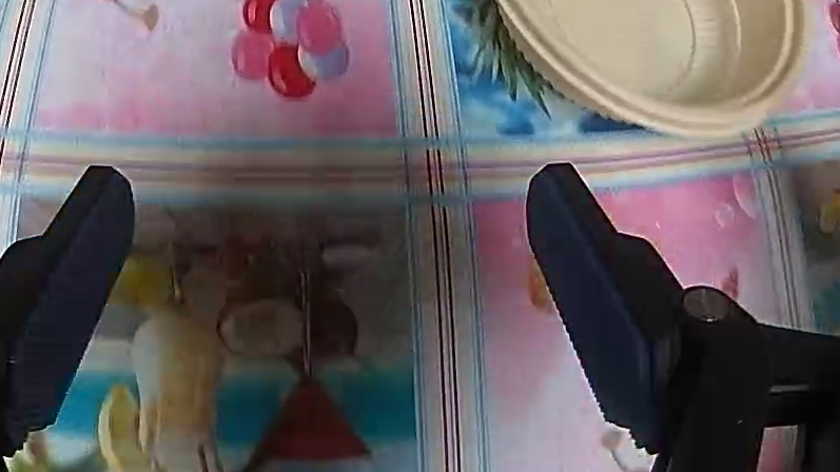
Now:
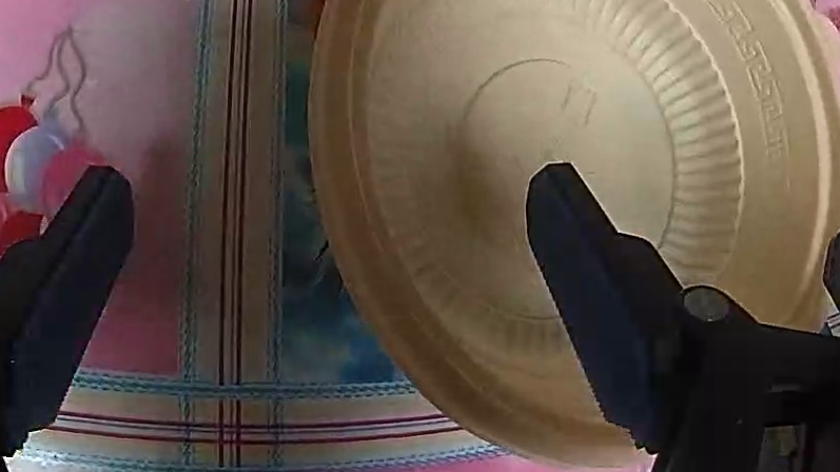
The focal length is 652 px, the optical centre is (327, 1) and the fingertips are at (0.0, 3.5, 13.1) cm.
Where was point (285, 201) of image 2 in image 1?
[450, 29]
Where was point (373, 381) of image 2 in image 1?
[523, 135]
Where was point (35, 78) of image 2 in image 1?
out of view
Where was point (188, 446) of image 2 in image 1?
[408, 183]
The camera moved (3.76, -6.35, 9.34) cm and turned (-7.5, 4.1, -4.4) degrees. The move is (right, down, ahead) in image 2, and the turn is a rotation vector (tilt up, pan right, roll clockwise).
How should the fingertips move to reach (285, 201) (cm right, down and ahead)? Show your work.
Same point in image 1: (450, 29)
Lens distortion: small
Without the rotation = (450, 29) rotated by (7.5, -4.1, 4.4) degrees = (403, -49)
Disparity in y = -49 - 201 = -250 px
Pixels from centre = -49 - 1 = -50 px
Depth = (focal length * move down - pixels from centre * move ahead) / disparity = (652 * (-6.35) - (-50) * 9.34) / (-250) = (-4140.2 - (-467)) / (-250) = -3673.2 / (-250) = 14.7 cm
Right of the camera: about -1.0 cm
Down from the camera: about 4.7 cm
Offset = (right, down, depth) - fingertips = (-1.0, 4.7, 14.7) - (0.0, 3.5, 13.1) = (-1.0, 1.2, 1.6) cm
Would the fingertips close on that exact spot? maybe
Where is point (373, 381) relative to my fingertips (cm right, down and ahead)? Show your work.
Same point in image 1: (523, 135)
Lens distortion: too large to triangulate
Depth by eye: about 12.8 cm
Right of the camera: about 1.0 cm
Down from the camera: about 8.6 cm
Offset = (right, down, depth) - fingertips = (1.0, 8.6, 12.8) - (0.0, 3.5, 13.1) = (1.0, 5.1, -0.3) cm
Would the fingertips close on that exact spot? no
